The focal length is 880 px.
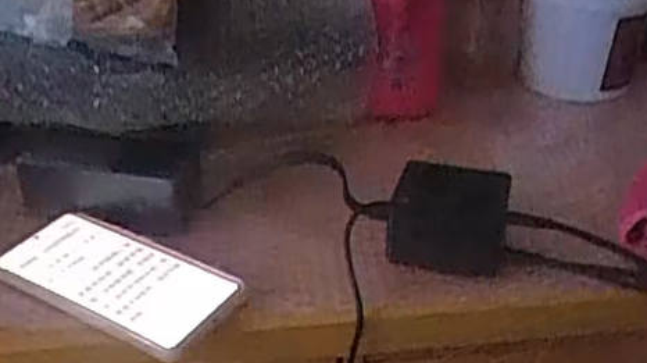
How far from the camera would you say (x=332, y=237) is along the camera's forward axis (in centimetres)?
63.4

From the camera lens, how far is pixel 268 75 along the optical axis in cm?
67.9

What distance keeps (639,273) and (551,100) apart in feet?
0.73

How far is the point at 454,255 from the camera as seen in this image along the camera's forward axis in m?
0.62

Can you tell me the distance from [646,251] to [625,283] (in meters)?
0.03

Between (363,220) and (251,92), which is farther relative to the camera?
(251,92)

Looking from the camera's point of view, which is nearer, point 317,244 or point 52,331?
point 52,331

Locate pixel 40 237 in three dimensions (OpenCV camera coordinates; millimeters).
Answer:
(-201, 40, 622)

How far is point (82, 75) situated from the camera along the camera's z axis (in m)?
0.67

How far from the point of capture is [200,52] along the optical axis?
26.05 inches

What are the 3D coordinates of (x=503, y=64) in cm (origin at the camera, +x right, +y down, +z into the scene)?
(17.2, -11.1, 84.1)

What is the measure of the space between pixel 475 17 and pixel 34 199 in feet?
1.31

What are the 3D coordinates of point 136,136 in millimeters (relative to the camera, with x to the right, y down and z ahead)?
(-146, -35, 684)

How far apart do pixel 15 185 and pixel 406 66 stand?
33.5 centimetres

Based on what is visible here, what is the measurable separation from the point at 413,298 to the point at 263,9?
0.27 metres

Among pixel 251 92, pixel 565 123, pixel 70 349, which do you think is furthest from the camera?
pixel 565 123

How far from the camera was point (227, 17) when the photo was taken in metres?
0.68

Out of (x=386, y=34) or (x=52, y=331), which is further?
(x=386, y=34)

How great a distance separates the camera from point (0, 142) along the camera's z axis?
662 millimetres

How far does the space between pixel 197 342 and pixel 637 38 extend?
0.48 m

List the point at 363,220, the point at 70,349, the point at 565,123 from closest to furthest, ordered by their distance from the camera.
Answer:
the point at 70,349
the point at 363,220
the point at 565,123

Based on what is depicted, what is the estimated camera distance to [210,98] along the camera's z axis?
66.8cm

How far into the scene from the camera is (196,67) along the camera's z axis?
26.23 inches
